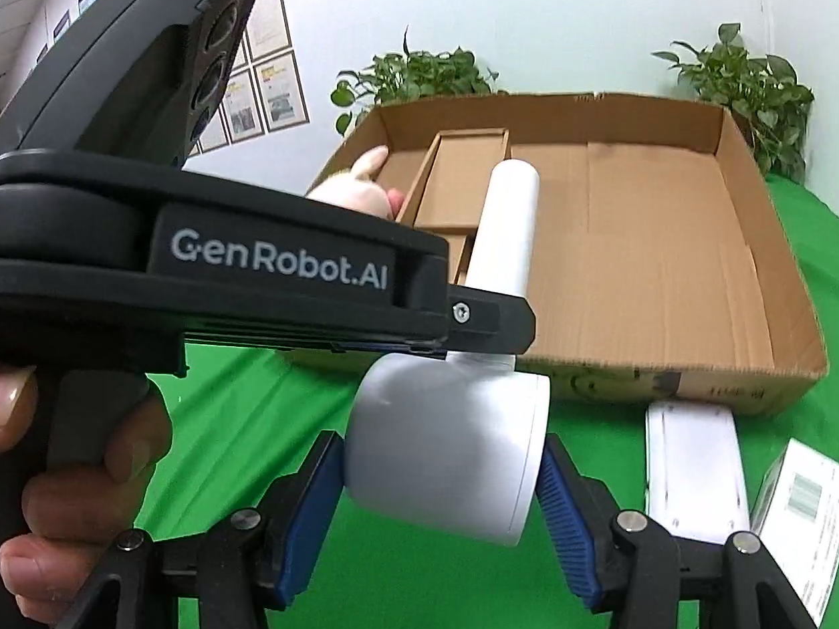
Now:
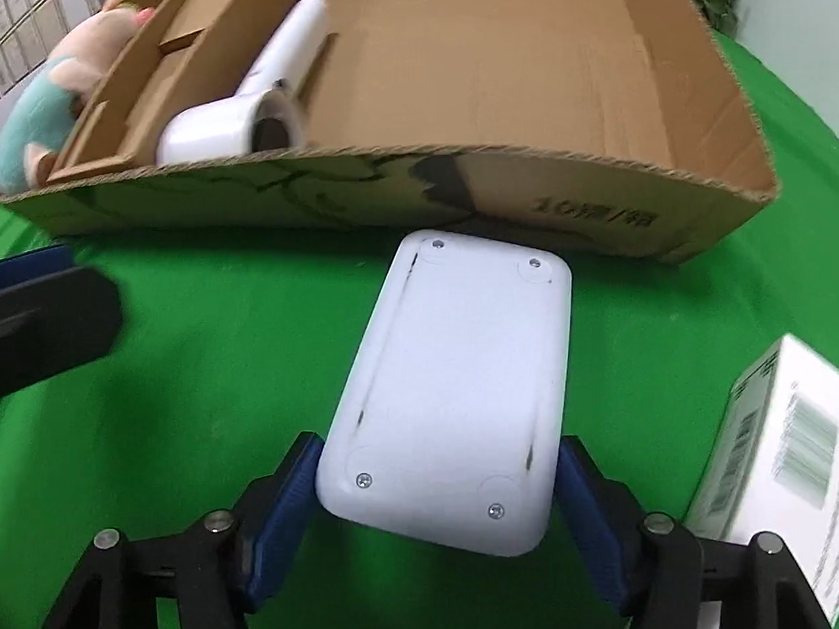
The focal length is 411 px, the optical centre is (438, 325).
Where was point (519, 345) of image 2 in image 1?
[704, 467]
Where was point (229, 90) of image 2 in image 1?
hidden
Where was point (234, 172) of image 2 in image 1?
[553, 369]
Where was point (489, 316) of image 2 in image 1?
[689, 453]
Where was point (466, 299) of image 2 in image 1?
[676, 445]
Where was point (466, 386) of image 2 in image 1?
[683, 488]
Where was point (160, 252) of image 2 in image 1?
hidden
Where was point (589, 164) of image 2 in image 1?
[741, 374]
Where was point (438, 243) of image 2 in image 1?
[658, 414]
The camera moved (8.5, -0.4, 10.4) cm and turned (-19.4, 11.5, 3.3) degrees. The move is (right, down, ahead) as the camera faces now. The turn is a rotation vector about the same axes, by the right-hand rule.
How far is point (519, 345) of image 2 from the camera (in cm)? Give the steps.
Match in image 1: (704, 467)
Lens distortion: too large to triangulate
Estimated depth: about 11.7 cm
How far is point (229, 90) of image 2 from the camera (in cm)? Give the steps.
Match in image 1: hidden, so can't triangulate
Estimated depth: about 18.0 cm
